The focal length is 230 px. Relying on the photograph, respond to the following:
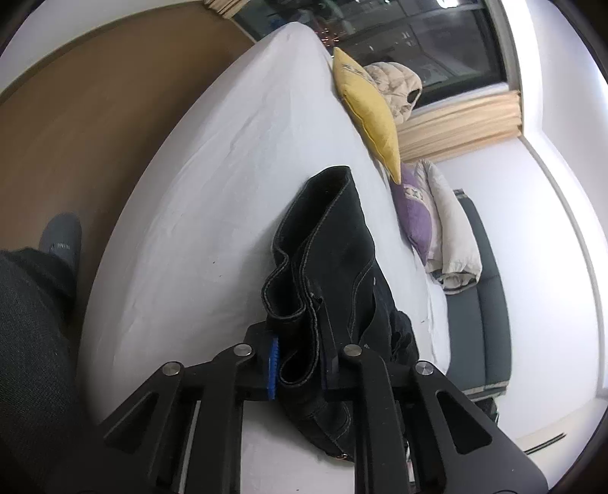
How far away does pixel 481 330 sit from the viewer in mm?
1636

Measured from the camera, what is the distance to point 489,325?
5.258 ft

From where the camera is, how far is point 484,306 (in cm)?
171.3
